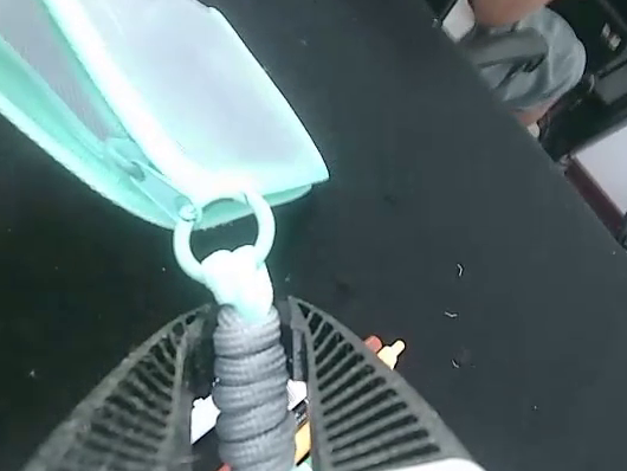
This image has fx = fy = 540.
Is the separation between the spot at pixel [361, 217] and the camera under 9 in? no
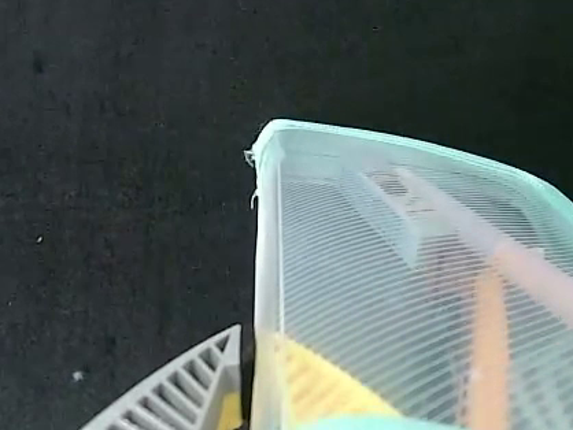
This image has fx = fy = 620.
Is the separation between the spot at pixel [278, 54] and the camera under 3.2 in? no
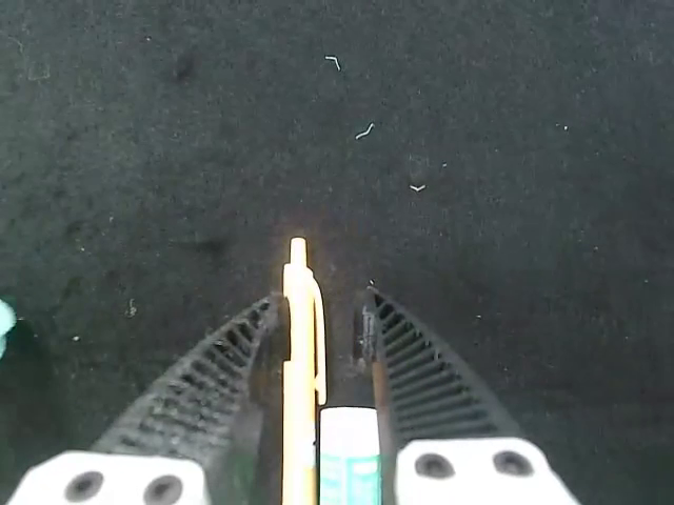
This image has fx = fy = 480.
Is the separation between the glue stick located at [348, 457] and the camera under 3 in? no
